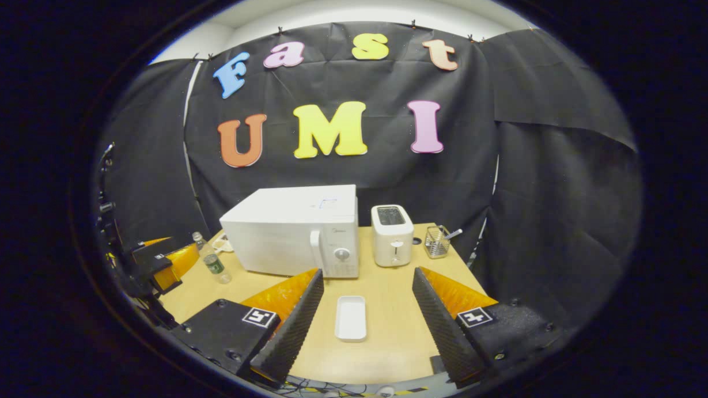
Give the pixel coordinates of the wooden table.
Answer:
[389,294]

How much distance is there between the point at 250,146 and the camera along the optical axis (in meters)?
0.850

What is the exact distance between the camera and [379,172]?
0.917m

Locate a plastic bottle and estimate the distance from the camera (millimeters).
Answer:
(212,259), 422 millimeters

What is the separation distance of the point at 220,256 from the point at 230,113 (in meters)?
0.858

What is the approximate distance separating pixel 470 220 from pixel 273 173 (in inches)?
47.83

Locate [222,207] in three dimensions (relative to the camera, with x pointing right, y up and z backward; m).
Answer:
(-0.859, -0.057, -0.977)

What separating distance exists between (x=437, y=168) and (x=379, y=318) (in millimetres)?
829

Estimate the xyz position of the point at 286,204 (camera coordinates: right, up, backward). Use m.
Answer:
(-0.219, -0.021, -0.569)

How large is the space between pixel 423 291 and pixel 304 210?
1.516 feet

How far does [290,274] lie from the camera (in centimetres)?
55.3

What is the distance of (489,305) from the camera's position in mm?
61

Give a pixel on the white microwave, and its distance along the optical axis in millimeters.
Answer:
(296, 230), 476 millimeters

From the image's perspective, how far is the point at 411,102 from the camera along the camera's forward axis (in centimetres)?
77.6

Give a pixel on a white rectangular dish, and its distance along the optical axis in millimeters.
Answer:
(351, 318), 393 millimeters

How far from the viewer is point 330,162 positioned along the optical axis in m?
0.921

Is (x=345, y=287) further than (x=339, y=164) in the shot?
No

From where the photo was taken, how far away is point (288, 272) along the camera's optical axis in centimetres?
54.8

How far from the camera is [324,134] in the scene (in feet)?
2.861

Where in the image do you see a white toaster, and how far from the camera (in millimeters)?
[392,235], 567 millimeters

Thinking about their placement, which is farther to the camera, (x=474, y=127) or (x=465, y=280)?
(x=474, y=127)

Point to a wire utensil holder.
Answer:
(436, 242)
